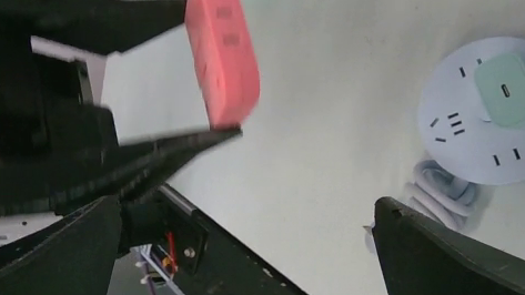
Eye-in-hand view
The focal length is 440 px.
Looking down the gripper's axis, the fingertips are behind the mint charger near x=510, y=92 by 10.1 cm.
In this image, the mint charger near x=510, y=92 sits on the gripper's right.
